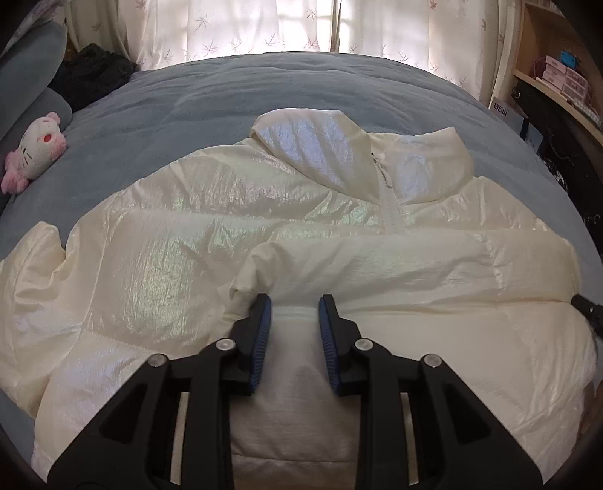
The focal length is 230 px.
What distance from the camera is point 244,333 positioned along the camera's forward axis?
0.304ft

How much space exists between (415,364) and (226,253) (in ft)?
0.439

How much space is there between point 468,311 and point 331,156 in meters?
0.181

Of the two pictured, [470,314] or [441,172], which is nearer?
[470,314]

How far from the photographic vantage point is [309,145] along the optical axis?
0.208 m

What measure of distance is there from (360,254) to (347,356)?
0.289 feet

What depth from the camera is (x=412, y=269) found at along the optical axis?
0.510ft

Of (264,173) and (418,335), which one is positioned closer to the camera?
(418,335)

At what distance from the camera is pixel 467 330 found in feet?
0.427

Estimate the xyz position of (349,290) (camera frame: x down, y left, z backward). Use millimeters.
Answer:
(31, -33, -146)

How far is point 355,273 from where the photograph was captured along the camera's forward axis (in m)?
0.150

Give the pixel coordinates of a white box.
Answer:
(500, 109)

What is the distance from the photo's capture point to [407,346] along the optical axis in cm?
12.5

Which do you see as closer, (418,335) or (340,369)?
(340,369)

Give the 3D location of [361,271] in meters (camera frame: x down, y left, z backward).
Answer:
(0.019, -0.042, -0.151)

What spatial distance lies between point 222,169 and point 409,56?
4.462 feet

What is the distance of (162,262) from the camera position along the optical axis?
15.4 centimetres

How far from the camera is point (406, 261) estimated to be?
160 mm
